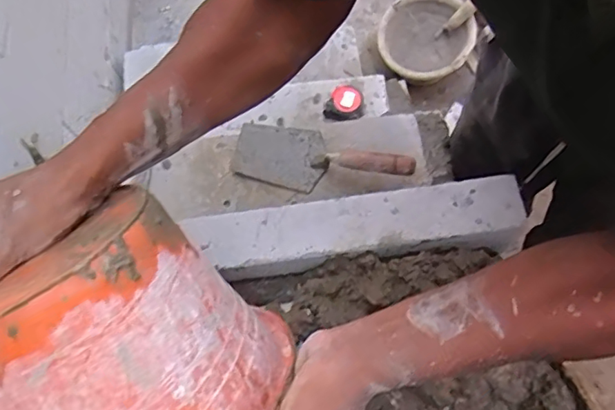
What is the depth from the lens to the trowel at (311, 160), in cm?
87.0
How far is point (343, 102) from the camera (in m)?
1.18
